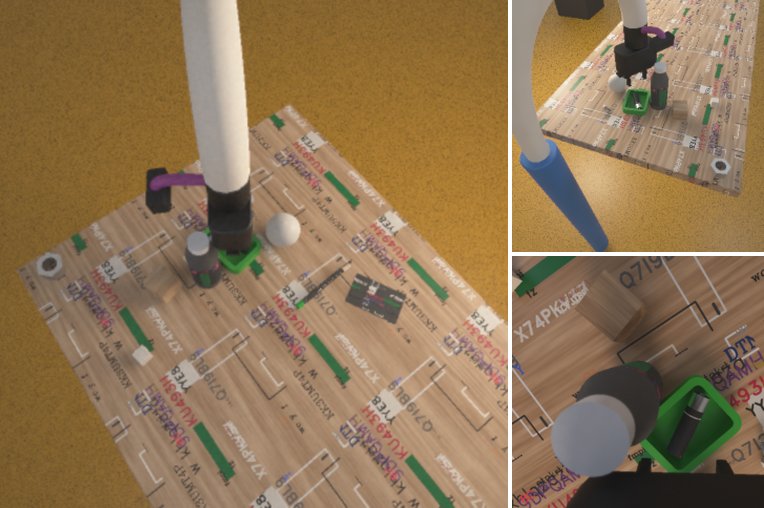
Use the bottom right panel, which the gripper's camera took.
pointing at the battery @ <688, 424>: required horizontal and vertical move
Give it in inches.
0.3 inches to the right; 0.5 inches up

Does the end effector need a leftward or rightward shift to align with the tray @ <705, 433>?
right

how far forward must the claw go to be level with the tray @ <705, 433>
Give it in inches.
2.9 inches

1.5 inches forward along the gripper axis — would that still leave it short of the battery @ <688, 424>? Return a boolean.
true

